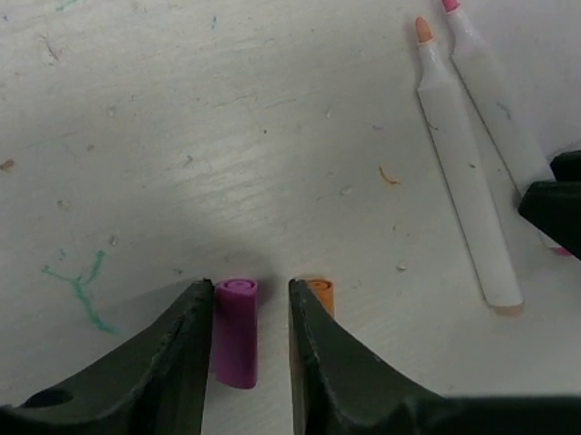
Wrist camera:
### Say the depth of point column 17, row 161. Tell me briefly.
126 millimeters from the camera.

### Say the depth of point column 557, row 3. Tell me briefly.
179 millimeters from the camera.

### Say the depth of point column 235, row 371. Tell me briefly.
152 millimeters from the camera.

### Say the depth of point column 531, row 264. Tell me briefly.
202 millimeters from the camera.

